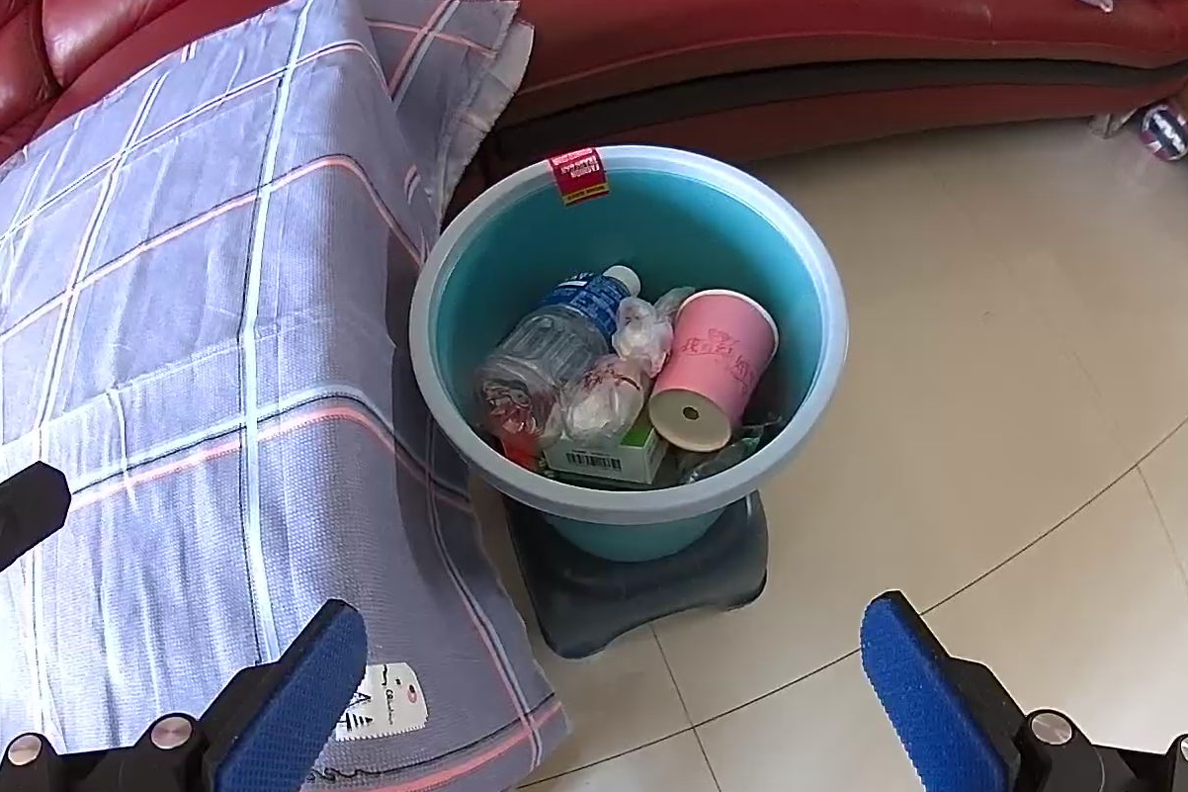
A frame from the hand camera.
Physically speaking, which is wider, the pink cup or the teal bin at pixel (685, 218)?
the teal bin
On screen, must the teal bin at pixel (685, 218) move down or up to reach the pink cup?
down
